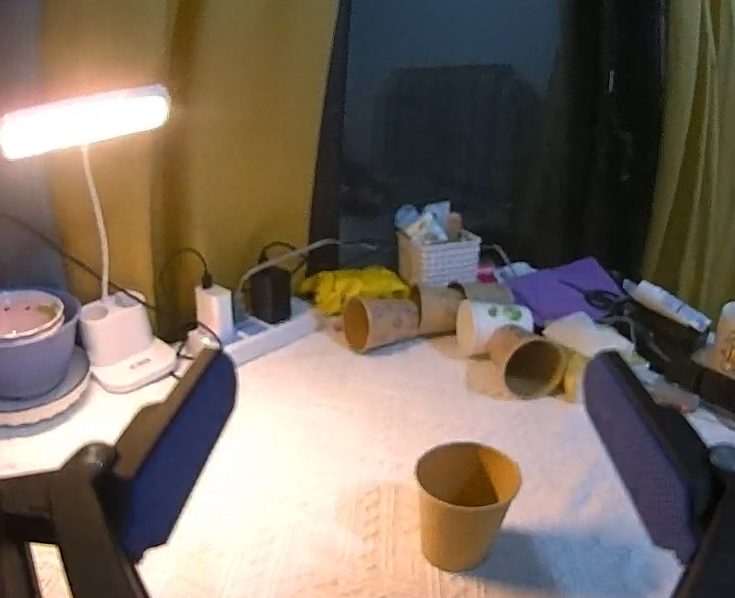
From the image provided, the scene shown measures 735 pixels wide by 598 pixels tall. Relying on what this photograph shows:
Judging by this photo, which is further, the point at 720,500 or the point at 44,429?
the point at 44,429

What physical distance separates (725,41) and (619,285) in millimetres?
818

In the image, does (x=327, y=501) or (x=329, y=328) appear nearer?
(x=327, y=501)

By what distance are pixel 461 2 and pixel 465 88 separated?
0.17m

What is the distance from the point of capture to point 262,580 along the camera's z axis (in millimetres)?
289

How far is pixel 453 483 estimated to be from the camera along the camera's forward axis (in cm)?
33.0

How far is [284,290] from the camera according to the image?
2.038 ft

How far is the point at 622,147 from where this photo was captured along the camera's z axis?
1.06m

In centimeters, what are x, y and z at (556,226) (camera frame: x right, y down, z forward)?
(50.3, -18.6, 121.6)

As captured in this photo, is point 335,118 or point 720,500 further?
point 335,118

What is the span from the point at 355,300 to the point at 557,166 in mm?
816

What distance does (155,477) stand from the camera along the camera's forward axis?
81 millimetres

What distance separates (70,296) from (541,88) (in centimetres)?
105.8

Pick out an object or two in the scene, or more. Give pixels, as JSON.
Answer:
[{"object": "brown paper cup", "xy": [468, 506]}]

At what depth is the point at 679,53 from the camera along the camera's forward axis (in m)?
0.88

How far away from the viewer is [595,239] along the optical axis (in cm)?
114.8

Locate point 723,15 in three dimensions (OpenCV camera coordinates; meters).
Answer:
(0.919, -0.700, 0.837)

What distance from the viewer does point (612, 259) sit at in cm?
116.1
